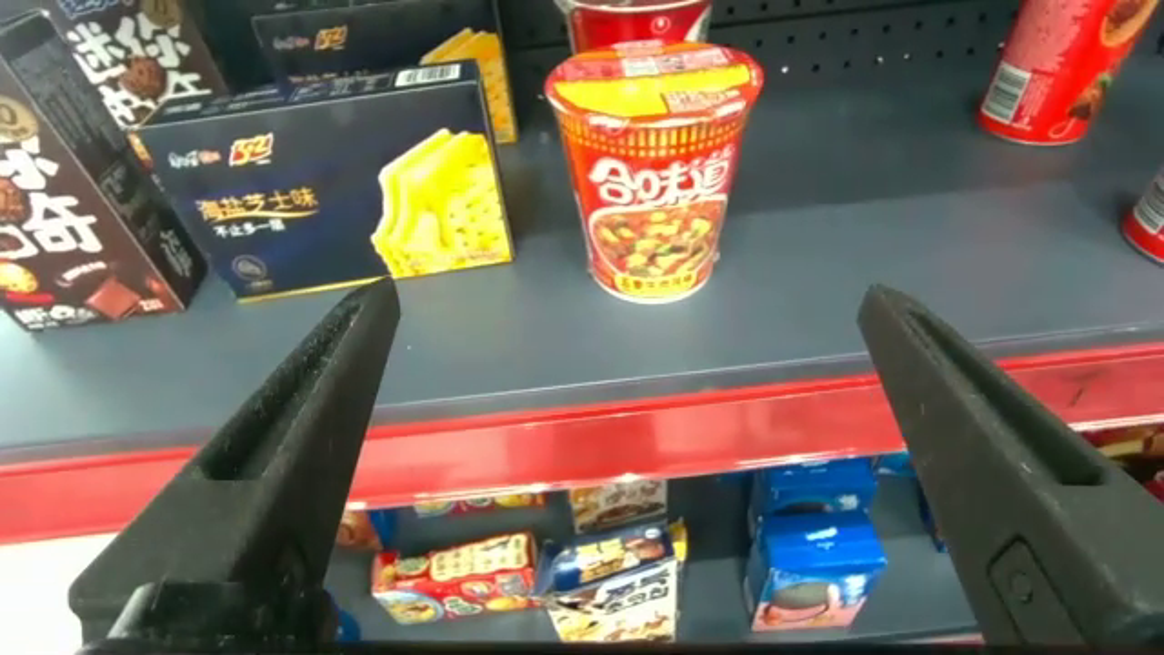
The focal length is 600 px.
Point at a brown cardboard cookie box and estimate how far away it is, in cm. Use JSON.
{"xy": [75, 164], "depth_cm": 27.4}
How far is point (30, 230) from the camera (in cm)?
28.9
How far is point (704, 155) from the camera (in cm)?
24.8
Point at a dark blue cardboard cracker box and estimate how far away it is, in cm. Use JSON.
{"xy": [311, 182], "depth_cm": 29.5}
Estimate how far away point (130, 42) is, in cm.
36.8
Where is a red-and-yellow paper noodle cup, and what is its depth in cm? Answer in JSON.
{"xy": [650, 164], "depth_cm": 24.6}
